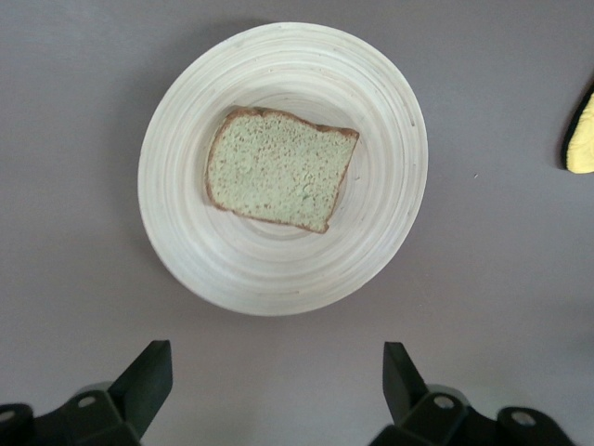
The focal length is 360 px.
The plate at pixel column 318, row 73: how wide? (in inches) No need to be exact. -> It measures about 12 inches.
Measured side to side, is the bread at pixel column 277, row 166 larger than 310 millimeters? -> no
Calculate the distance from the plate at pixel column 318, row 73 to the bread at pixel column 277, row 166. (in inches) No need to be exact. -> About 4 inches, straight-line.
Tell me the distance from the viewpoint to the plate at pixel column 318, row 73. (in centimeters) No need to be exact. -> Depth: 35 centimeters.
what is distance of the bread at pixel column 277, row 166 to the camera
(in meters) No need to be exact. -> That's 0.36 meters.
